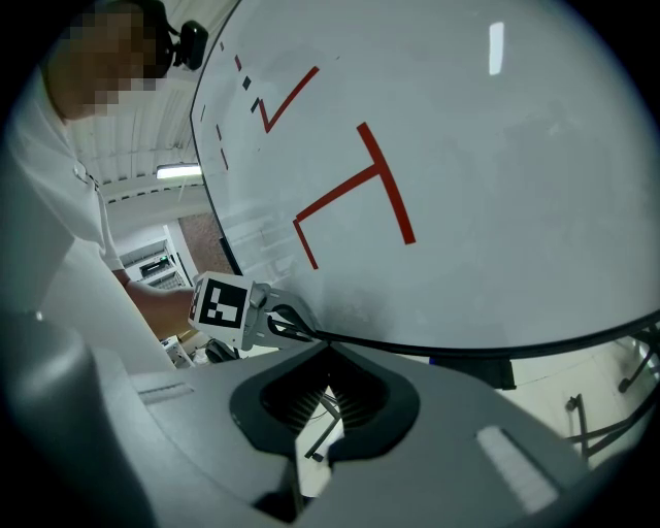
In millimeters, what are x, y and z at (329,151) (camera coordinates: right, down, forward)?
(-2, -120, 146)

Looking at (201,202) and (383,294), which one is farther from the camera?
(201,202)

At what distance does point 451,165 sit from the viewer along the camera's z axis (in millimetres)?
91

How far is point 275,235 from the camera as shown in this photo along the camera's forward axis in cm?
26.5

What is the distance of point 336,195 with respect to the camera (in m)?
0.16

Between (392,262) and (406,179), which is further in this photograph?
(392,262)

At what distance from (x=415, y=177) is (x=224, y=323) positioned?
0.25 metres

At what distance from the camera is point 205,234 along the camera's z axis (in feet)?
11.97

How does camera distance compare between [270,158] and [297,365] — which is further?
[270,158]

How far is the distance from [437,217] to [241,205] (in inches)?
13.88

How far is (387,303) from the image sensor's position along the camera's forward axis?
182 mm

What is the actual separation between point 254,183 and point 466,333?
38.0 cm

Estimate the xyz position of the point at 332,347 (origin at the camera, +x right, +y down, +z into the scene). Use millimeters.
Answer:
(1, 58, 100)

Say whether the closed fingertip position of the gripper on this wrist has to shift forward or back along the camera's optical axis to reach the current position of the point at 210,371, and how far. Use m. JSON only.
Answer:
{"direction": "back", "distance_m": 0.057}

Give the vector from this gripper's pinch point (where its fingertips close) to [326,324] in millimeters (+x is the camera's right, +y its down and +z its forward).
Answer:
(-3, 62, 174)

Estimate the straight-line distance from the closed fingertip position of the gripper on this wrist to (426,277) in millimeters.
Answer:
113

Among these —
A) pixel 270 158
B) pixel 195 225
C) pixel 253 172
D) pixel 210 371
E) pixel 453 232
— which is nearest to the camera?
pixel 210 371

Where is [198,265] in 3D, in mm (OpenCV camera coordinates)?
(-4126, 80, 3984)

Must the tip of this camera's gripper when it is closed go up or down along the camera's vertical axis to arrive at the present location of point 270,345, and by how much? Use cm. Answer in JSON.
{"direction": "down", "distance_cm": 7.5}

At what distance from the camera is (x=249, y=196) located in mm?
271

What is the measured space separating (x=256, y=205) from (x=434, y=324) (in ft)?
1.10

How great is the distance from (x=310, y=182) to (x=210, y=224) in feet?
15.66

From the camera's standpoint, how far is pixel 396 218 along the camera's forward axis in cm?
13.7

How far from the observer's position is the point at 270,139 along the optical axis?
184 mm

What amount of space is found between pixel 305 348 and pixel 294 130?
23.2 centimetres

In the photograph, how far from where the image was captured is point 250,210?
28.8 centimetres

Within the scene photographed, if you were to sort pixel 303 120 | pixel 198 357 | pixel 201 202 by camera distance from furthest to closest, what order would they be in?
pixel 201 202 → pixel 198 357 → pixel 303 120
